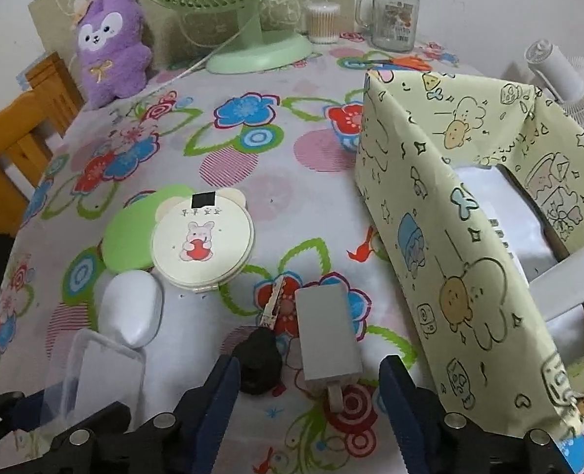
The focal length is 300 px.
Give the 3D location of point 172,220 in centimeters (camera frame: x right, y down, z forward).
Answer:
(-8.7, -1.4, 20.8)

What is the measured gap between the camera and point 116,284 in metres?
0.184

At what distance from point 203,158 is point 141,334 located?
175mm

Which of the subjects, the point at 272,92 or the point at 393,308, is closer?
the point at 393,308

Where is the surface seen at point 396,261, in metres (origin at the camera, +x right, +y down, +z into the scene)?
(0.061, 0.014, 0.170)

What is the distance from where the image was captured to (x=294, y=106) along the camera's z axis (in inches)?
12.48

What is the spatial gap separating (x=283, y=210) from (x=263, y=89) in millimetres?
213

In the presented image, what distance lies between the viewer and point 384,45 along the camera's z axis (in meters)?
0.419

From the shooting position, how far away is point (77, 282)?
0.209m

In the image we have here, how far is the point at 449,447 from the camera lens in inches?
2.20

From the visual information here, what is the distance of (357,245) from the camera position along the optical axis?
20.2cm

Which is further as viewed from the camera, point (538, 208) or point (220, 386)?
point (538, 208)

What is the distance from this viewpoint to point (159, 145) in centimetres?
30.5

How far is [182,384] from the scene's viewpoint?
15.6 cm

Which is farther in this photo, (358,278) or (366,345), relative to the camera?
(358,278)

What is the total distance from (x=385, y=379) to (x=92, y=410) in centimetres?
14.7

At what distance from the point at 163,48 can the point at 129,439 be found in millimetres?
623
